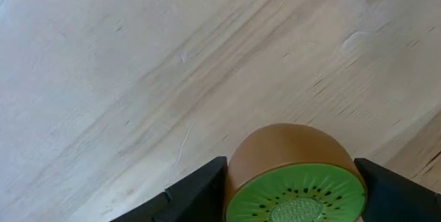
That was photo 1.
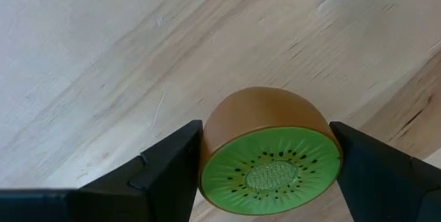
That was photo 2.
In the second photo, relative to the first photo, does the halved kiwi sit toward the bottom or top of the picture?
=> Top.
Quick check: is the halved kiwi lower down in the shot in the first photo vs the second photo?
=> Yes.
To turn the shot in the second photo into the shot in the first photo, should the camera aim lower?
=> No.
